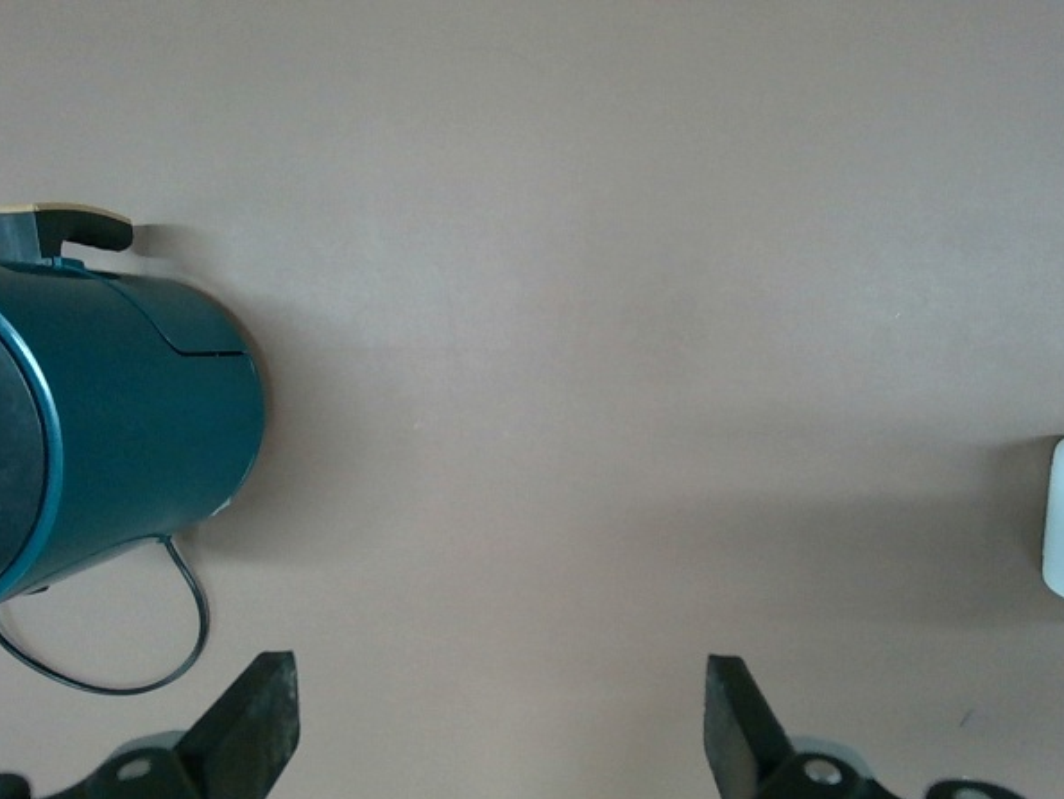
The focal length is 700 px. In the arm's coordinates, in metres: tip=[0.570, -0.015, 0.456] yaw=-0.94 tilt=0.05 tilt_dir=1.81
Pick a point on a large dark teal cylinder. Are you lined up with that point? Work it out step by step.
Large dark teal cylinder: pixel (115, 403)
Where the gripper would land: (558, 471)
Error right in the image ≈ -0.266 m
Error up in the image ≈ 0.069 m
Image right, in the arm's axes = (cos(yaw), sin(yaw)) = (cos(-0.94), sin(-0.94)) = (0.590, -0.808)
Image up, in the arm's axes = (-sin(yaw), cos(yaw)) = (0.808, 0.590)
Move = error right · image right + error up · image up = -0.266 · (0.590, -0.808) + 0.069 · (0.808, 0.590) = (-0.101, 0.256) m
New position = tip + move = (0.570, -0.015) + (-0.101, 0.256) = (0.469, 0.241) m
Length of the move = √((-0.101)² + 0.256²) = 0.275 m
Lined up (within 0.02 m)? 0.275 ≥ 0.02, so no
